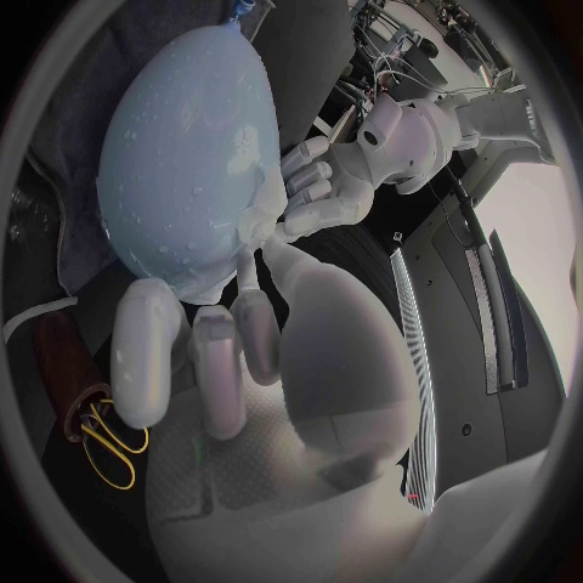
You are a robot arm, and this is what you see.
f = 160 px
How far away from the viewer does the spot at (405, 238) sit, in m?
The picture puts the spot at (405, 238) at a depth of 2.43 metres.
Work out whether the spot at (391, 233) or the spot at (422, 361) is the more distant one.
Of the spot at (391, 233) and the spot at (422, 361), the one with the larger depth is the spot at (391, 233).
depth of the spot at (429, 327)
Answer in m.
From the viewpoint of this photo, the spot at (429, 327) is 1.35 metres away.
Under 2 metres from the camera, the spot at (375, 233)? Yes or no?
No.
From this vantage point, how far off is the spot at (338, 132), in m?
The range from the camera to the spot at (338, 132) is 1.05 metres.
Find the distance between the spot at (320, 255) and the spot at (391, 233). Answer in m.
Going straight from the spot at (320, 255) to the spot at (391, 233) covers 2.10 metres.
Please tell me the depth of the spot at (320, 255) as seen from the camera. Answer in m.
The depth of the spot at (320, 255) is 1.26 metres.
